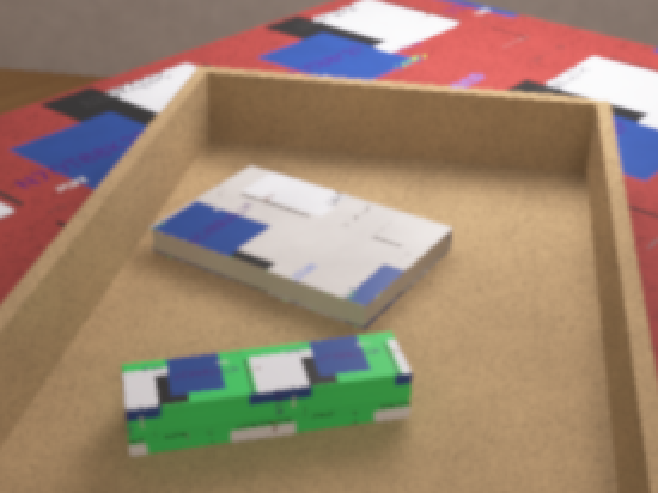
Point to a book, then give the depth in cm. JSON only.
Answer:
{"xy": [305, 245], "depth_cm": 81.5}

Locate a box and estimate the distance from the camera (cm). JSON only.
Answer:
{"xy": [264, 391], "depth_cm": 63.1}

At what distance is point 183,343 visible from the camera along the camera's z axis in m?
0.735

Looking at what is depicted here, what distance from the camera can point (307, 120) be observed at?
1.009 metres

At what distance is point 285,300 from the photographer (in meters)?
0.784

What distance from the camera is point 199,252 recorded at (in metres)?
0.817

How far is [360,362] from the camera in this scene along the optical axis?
658 millimetres

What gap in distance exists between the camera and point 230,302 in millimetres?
781

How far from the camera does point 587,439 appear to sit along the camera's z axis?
2.141 feet
